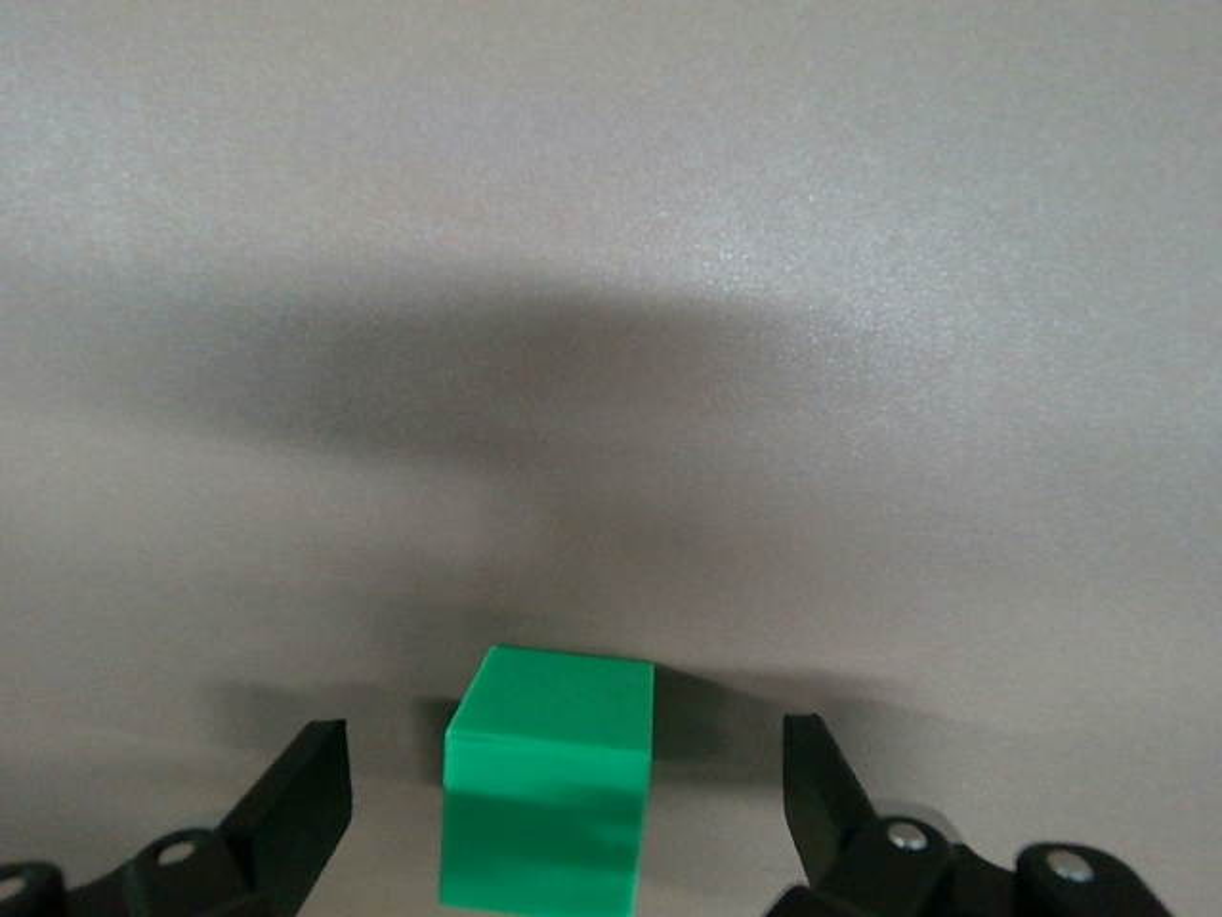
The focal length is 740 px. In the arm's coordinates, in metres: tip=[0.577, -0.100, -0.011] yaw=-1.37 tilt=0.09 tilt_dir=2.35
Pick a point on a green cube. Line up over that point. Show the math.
Green cube: at (548, 799)
Spot straight below the gripper: (567, 730)
Error right in the picture: about 0.003 m
Error up in the picture: about 0.010 m (as if seen from straight overhead; perspective puts the point's pixel below the landing spot)
Picture right, in the arm's axes = (cos(yaw), sin(yaw)) = (cos(-1.37), sin(-1.37)) = (0.199, -0.980)
Picture up, in the arm's axes = (-sin(yaw), cos(yaw)) = (0.980, 0.199)
Move = error right * picture right + error up * picture up = 0.003 * (0.199, -0.980) + 0.010 * (0.980, 0.199) = (0.010, -0.001) m
Target = tip + move = (0.577, -0.100) + (0.010, -0.001) = (0.587, -0.101) m
Distance to move = sqrt(0.010^2 + (-0.001)^2) = 0.010 m
Lined up before the move (within 0.02 m)? 0.010 < 0.02, so yes
